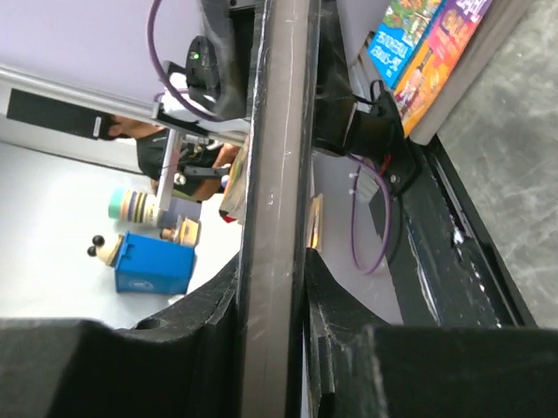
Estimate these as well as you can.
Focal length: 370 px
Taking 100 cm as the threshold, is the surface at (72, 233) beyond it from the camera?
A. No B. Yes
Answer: B.
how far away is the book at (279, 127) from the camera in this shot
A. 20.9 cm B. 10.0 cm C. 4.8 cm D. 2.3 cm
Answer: B.
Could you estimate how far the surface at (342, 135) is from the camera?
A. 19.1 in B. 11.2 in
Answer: A.
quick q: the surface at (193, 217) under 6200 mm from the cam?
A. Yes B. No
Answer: A.
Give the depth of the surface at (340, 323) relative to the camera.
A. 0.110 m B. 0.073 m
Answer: B.
